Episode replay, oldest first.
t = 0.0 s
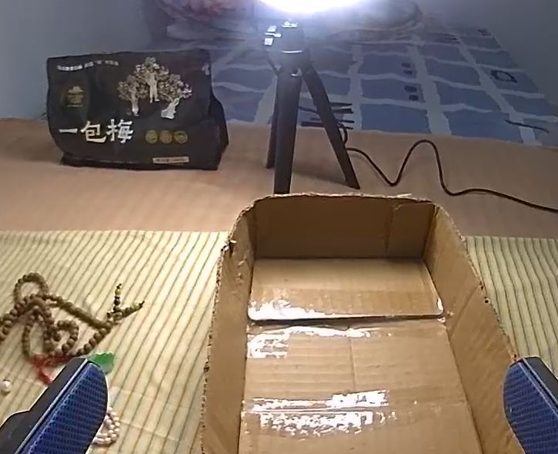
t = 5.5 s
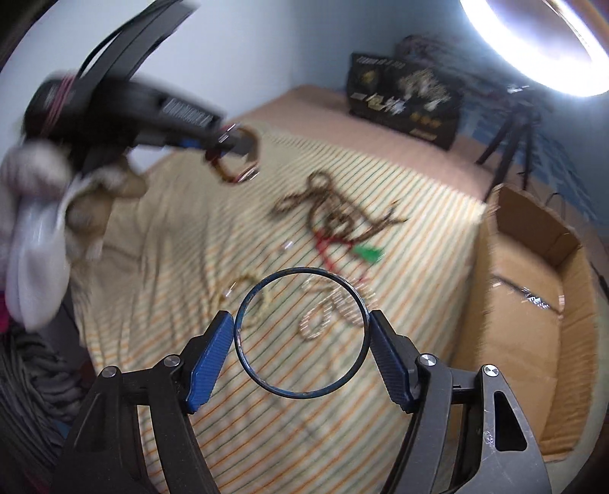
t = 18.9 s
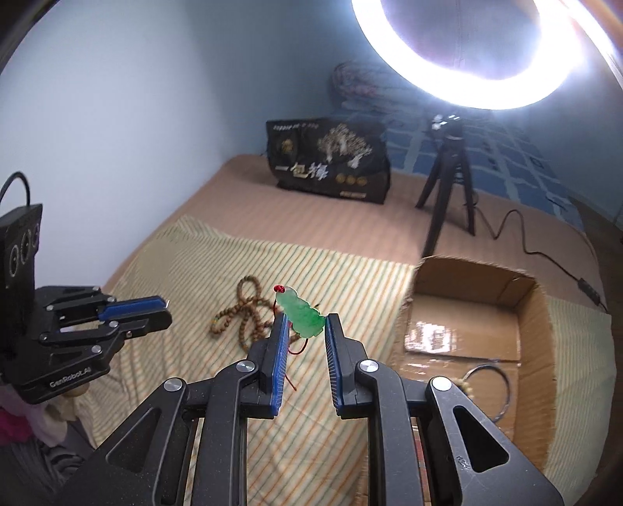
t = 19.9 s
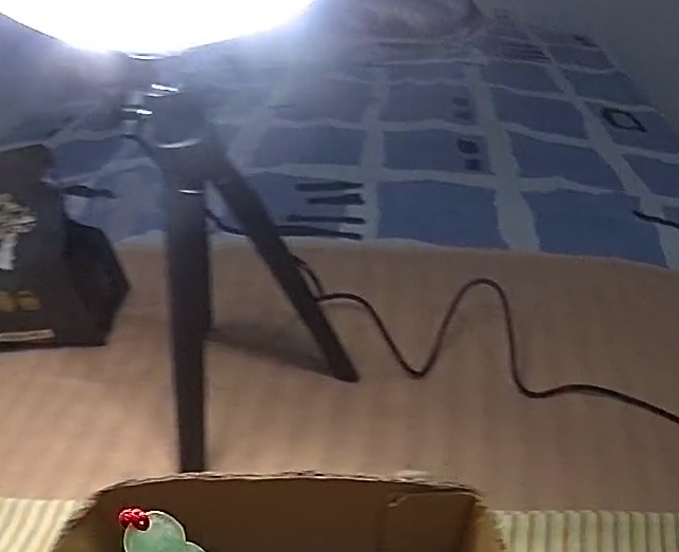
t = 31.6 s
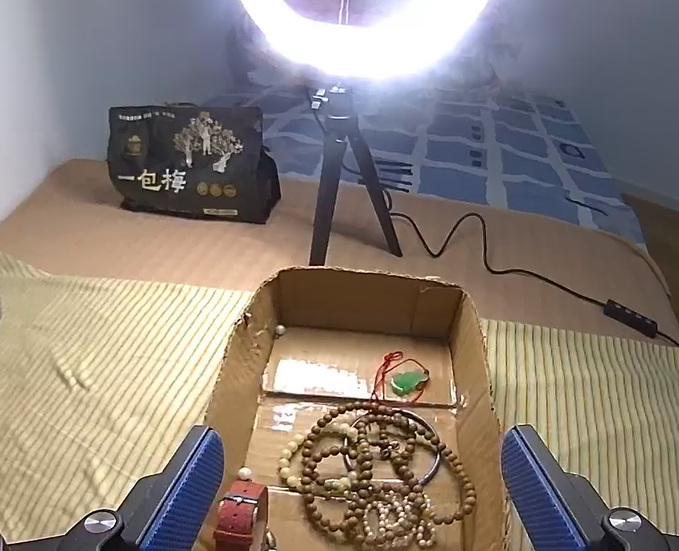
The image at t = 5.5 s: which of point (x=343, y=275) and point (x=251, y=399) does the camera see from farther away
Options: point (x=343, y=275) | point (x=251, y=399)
point (x=343, y=275)
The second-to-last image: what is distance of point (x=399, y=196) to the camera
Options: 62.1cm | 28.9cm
62.1cm
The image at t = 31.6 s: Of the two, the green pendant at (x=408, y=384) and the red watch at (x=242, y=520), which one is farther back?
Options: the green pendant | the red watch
the green pendant
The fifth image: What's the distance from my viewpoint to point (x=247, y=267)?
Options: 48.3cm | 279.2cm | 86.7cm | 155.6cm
48.3cm
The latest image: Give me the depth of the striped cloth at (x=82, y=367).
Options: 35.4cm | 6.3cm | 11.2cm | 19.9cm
35.4cm
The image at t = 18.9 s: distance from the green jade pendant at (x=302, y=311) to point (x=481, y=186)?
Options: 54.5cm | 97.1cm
54.5cm
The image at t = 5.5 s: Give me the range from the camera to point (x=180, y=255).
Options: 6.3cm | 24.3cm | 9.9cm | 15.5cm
24.3cm
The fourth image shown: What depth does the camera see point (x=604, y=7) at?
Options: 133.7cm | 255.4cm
133.7cm
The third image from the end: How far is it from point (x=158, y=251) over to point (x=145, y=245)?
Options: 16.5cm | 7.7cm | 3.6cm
7.7cm
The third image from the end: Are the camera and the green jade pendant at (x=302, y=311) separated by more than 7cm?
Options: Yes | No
Yes
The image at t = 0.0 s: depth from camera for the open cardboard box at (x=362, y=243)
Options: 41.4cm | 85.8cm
41.4cm
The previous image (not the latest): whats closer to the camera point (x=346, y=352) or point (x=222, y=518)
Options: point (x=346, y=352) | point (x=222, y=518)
point (x=222, y=518)
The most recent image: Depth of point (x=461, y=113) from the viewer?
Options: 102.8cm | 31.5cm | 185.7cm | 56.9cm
102.8cm
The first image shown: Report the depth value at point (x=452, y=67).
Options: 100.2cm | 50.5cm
100.2cm
